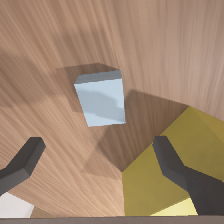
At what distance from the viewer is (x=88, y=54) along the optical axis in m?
0.095

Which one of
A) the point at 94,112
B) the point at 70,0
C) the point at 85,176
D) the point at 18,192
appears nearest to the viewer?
the point at 70,0

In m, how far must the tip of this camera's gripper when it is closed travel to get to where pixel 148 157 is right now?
0.089

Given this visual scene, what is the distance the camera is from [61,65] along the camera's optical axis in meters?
0.100

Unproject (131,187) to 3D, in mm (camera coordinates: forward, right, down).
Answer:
(167, 26, 103)

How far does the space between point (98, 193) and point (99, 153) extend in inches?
5.68

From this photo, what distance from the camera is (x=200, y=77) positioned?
0.107 m

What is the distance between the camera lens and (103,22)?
83 millimetres

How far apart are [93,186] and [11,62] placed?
23.4cm

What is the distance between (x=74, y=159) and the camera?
7.12 inches

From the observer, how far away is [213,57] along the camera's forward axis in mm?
97

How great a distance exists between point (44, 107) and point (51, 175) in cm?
14.4

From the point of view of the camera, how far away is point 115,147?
0.542ft

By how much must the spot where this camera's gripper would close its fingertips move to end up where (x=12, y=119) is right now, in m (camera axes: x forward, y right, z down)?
(0.039, -0.098, -0.014)

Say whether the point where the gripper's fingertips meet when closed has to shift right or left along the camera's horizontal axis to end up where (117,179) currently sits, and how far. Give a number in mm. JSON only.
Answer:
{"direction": "right", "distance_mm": 20}

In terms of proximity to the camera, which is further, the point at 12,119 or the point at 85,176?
the point at 85,176

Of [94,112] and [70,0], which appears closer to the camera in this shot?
[70,0]

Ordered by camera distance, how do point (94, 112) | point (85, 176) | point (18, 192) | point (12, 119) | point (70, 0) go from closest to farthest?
point (70, 0) < point (94, 112) < point (12, 119) < point (85, 176) < point (18, 192)

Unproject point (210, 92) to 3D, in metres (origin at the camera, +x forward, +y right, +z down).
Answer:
(0.116, 0.093, -0.018)

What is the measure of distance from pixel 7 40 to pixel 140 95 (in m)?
0.113

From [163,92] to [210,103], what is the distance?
0.167 ft

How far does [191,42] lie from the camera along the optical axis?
0.090m

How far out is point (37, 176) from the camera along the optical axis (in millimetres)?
211

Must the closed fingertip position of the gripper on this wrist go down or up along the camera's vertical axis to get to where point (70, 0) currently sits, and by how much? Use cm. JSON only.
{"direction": "up", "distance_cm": 9.1}

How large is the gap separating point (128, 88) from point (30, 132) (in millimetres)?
125

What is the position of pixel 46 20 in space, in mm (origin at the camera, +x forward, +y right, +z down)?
(82, -43, -61)
